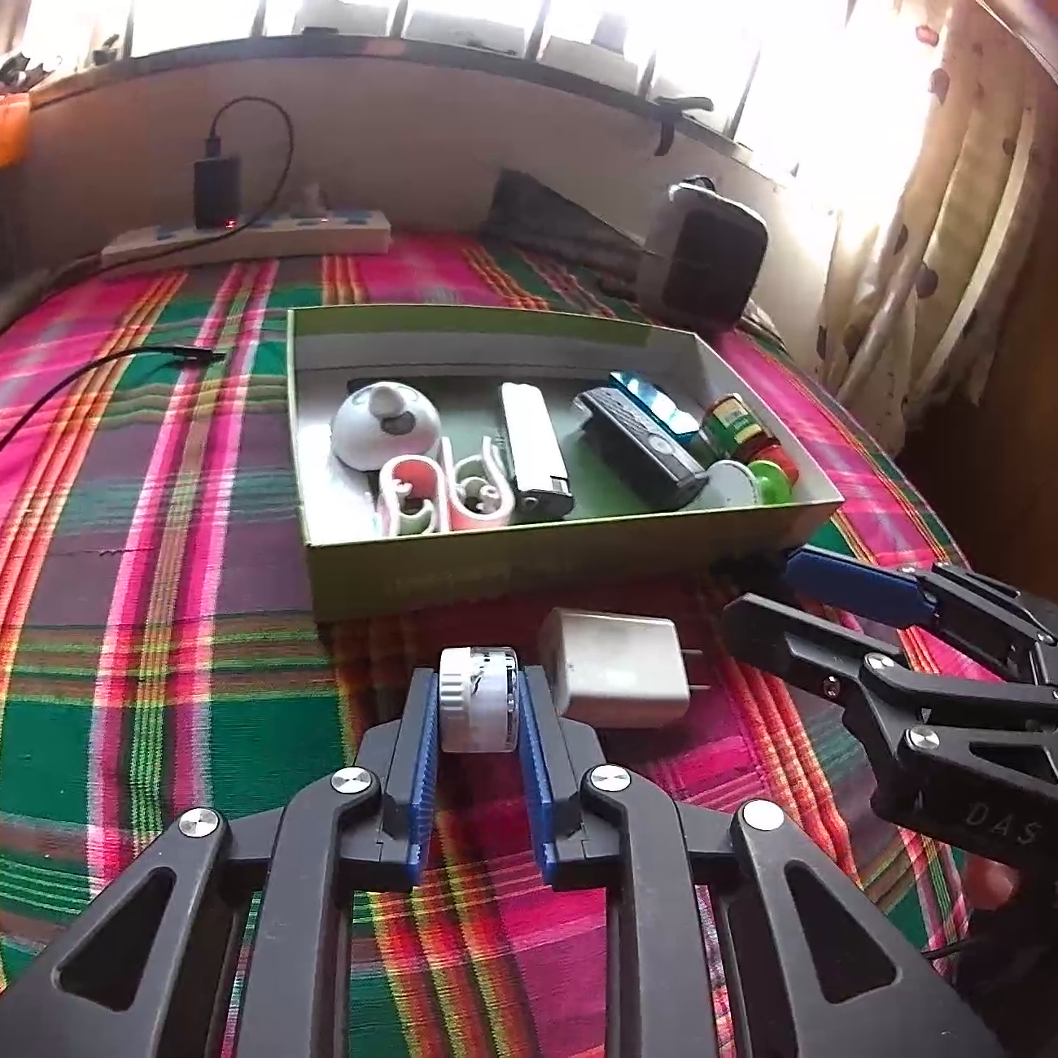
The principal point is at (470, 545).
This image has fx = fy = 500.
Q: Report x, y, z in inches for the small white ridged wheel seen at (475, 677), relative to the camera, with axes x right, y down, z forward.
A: [0.0, 1.1, 4.3]
